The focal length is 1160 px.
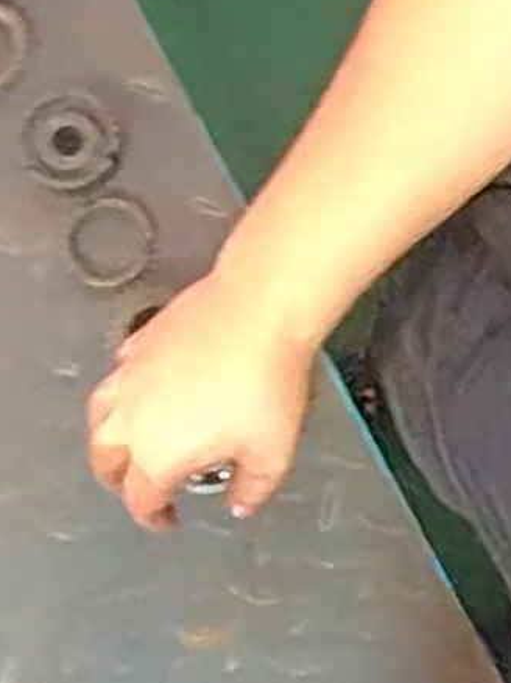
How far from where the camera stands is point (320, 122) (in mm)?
447

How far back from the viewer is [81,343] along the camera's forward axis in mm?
648

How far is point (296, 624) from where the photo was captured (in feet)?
2.07

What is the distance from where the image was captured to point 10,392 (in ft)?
2.15

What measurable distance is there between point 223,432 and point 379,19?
7.57 inches

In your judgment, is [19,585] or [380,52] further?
[19,585]

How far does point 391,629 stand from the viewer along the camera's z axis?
2.056 feet

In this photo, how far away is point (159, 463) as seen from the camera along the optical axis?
0.52 metres

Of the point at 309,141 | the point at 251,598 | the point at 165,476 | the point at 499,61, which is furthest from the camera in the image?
the point at 251,598

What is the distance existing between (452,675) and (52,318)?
11.28 inches

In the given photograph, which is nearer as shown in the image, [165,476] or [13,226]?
[165,476]

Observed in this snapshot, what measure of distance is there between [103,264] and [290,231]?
206 millimetres

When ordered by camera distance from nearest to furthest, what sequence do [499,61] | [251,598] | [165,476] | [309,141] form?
[499,61], [309,141], [165,476], [251,598]

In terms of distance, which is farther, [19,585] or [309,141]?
[19,585]

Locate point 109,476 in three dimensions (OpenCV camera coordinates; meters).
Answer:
(-0.069, 0.063, 0.562)

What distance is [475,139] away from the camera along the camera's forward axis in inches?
16.36

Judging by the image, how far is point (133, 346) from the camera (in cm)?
55.3

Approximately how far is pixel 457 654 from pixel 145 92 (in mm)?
349

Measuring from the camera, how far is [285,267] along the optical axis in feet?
1.57

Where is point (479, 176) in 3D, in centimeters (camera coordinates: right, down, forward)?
(8.4, -6.2, 42.9)

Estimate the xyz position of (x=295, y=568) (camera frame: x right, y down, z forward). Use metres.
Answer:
(0.021, 0.119, 0.630)

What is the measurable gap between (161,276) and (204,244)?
0.03m

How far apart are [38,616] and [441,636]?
21.4cm
